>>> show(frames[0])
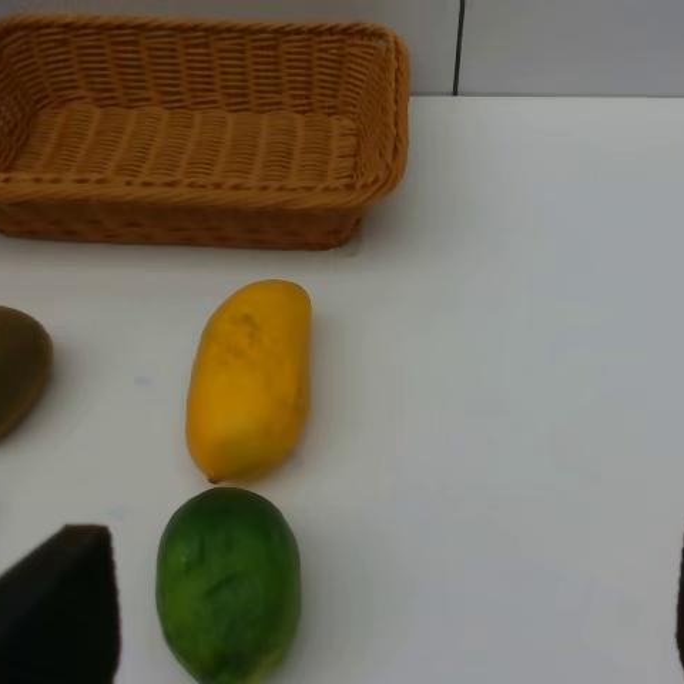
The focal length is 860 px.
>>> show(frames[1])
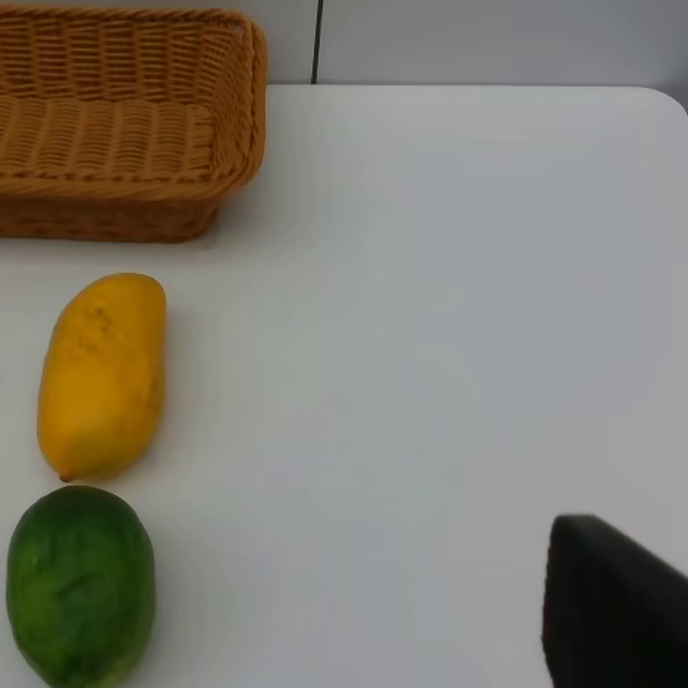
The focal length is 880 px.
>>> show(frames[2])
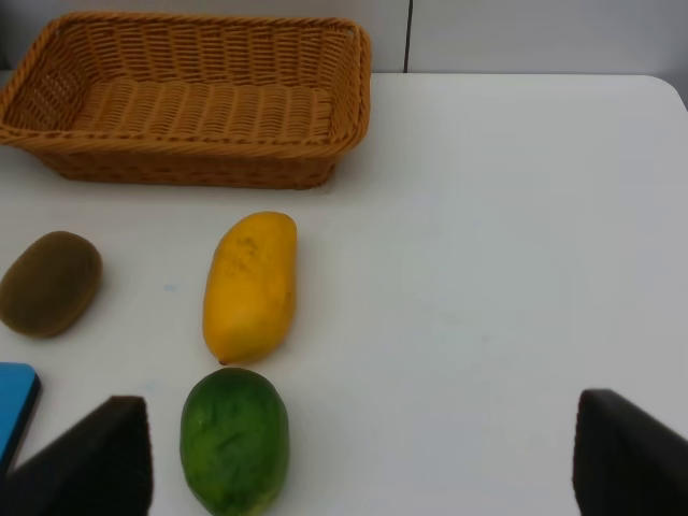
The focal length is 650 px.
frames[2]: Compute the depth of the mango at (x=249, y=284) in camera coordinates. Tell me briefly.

0.406m from the camera.

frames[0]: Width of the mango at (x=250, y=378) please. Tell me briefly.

Just about 0.058m.

